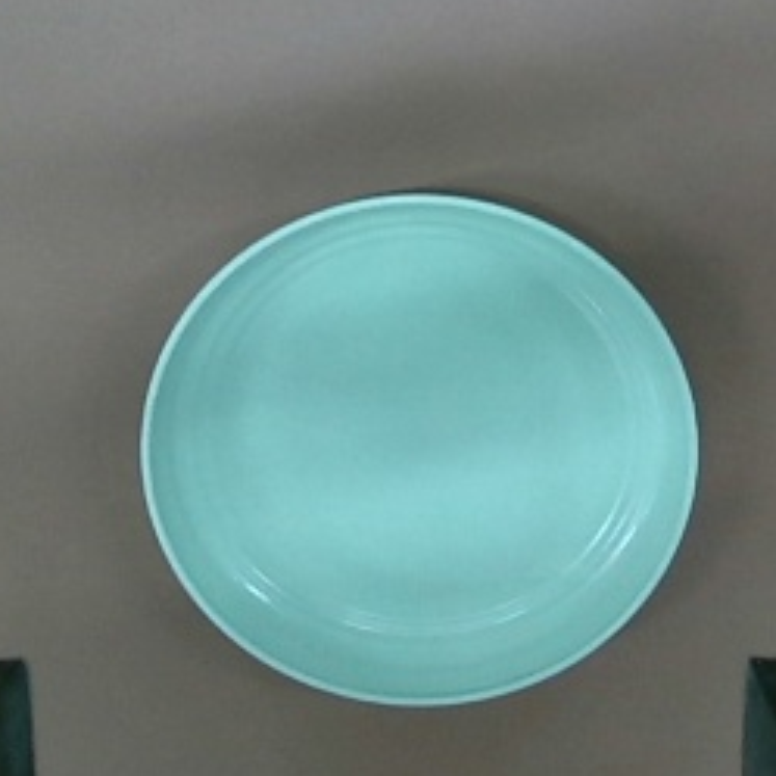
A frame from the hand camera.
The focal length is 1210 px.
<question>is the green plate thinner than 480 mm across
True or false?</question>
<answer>true</answer>
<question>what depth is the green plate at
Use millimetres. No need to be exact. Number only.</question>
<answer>450</answer>
